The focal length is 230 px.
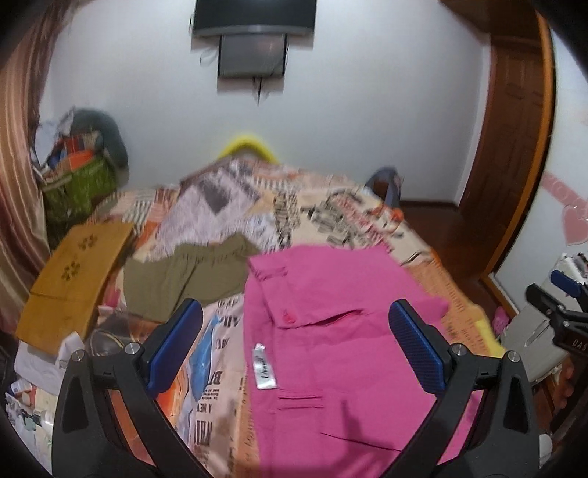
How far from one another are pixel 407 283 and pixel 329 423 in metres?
0.324

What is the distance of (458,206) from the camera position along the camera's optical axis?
195.8 cm

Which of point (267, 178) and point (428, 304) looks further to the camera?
point (267, 178)

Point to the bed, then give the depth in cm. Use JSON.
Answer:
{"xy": [434, 265], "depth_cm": 46.1}

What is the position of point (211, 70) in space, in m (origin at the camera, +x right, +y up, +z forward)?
(-0.525, 1.035, 1.054)

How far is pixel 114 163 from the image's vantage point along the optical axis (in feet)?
3.715

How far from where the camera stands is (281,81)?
118.5 centimetres

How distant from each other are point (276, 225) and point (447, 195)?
7.262ft

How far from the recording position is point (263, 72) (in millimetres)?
1070

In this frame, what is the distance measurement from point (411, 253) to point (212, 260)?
0.465 m

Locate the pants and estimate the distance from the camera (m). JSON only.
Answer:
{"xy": [330, 331], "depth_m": 0.284}

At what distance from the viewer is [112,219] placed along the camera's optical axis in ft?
2.189

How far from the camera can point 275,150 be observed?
145.9 cm

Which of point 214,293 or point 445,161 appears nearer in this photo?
point 214,293

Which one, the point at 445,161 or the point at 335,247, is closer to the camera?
the point at 335,247

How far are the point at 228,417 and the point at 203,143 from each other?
1.511 meters

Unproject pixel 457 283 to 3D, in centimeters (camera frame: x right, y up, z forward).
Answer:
(105.7, -30.2, 117.6)

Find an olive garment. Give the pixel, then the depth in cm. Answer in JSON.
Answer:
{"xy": [183, 276], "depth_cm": 42.4}

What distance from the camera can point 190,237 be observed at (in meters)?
0.532

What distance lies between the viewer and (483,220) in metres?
1.625
